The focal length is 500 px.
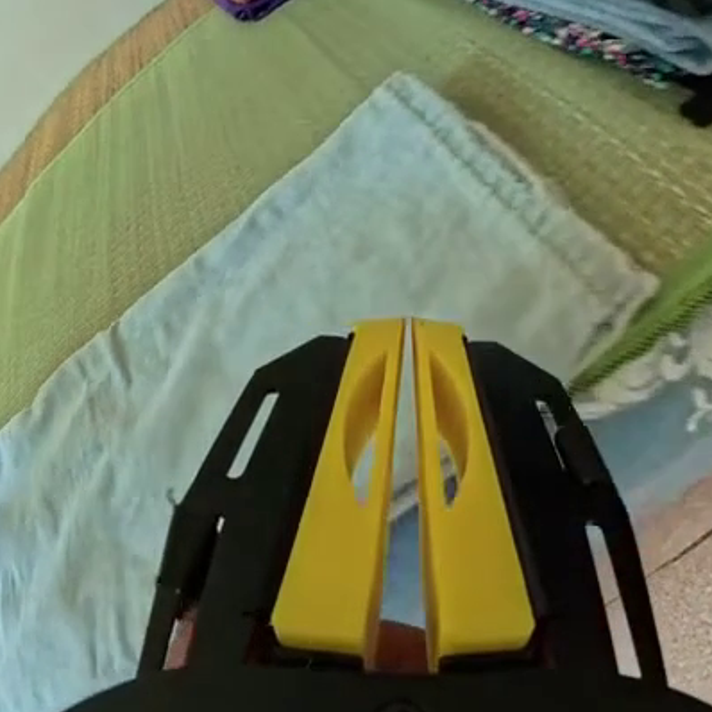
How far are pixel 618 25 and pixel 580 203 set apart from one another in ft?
0.361

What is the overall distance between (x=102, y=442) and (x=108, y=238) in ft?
0.819

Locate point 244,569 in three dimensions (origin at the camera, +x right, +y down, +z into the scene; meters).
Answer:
(-0.016, 0.031, 0.068)

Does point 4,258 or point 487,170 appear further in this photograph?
point 4,258

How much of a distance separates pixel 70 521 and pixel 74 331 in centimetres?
19.8

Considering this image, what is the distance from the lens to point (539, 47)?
320 millimetres

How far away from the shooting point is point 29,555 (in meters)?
0.393

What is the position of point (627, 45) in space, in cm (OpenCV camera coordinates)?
(15.5, -18.3, 23.3)

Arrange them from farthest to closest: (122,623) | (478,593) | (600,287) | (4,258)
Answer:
1. (4,258)
2. (122,623)
3. (600,287)
4. (478,593)

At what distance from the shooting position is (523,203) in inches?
10.11

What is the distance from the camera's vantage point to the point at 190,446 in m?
0.339

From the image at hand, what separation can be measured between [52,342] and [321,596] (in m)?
0.543

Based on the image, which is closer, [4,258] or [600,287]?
[600,287]

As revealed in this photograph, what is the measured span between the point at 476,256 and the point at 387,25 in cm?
32.0

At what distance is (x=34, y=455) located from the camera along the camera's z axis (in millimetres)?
439

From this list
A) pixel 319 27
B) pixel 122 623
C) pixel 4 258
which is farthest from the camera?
pixel 4 258

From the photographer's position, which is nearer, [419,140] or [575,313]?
[575,313]

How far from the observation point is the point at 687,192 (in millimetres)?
227

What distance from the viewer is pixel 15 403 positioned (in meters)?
0.499

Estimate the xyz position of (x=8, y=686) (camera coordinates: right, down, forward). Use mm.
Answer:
(-333, 305, 351)

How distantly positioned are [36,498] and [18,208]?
609 millimetres

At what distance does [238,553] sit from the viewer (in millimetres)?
70

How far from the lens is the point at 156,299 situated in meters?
0.419
